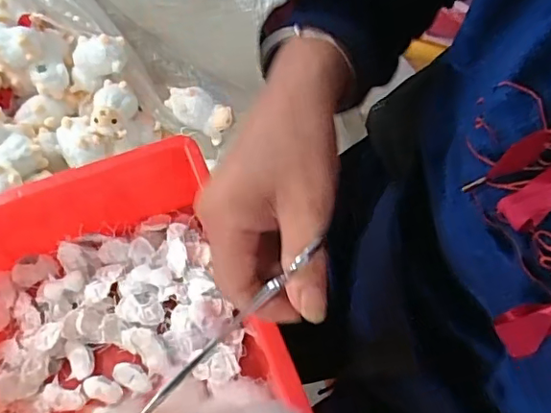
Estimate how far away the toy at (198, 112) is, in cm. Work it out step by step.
Edge pixels: (169, 87), (230, 127)
Actual size ~ 12.9 cm
Size in the image = sqrt((230 - 169)**2 + (127 - 87)**2) = 73 px
Focal length ~ 550 px
Depth = focal length * actual size / size in the image = 550 * 12.9 / 73 = 97.2 cm
